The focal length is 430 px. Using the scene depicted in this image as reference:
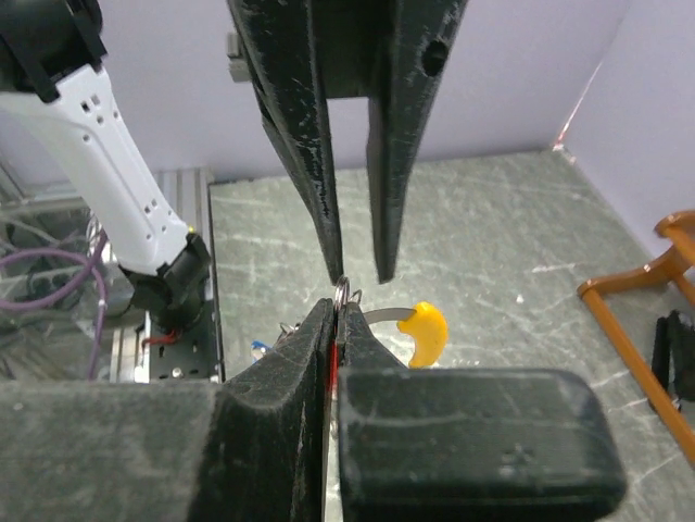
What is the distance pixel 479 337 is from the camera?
1.951 ft

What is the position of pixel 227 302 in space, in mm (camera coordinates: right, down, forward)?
(-179, 62, 595)

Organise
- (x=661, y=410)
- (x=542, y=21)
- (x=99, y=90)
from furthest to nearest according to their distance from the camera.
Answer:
1. (x=542, y=21)
2. (x=661, y=410)
3. (x=99, y=90)

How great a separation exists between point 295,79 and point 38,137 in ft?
1.019

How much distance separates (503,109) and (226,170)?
21.07 inches

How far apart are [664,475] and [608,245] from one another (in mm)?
370

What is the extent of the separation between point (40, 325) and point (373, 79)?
3.550 ft

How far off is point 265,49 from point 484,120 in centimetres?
79.7

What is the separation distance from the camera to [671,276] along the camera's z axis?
2.186 ft

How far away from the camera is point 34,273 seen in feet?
3.060

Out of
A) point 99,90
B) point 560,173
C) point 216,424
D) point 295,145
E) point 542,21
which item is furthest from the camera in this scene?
point 560,173

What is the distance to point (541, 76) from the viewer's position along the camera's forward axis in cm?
77.8

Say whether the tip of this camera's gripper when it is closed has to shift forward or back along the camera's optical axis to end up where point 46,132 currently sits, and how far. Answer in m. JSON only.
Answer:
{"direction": "forward", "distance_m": 0.166}

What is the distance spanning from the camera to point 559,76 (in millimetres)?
788

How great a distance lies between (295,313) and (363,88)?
478 millimetres

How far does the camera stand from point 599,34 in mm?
736

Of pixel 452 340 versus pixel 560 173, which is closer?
pixel 452 340

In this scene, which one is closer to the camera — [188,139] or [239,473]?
[239,473]

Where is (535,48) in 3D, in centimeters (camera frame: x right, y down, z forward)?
(31.1, -36.1, 72.9)

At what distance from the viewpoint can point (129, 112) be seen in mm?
647

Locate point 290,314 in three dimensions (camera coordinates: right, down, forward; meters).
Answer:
(-0.090, 0.078, 0.591)

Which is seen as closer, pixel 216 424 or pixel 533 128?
pixel 216 424

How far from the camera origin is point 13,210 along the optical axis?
67.3 cm

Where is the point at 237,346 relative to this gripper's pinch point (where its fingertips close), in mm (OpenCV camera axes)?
(-151, 98, 406)

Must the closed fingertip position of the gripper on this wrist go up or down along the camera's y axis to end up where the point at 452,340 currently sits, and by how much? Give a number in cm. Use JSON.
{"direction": "down", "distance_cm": 9.7}

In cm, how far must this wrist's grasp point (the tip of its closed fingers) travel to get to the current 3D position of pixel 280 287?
47.9

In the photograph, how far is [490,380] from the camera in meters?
0.034
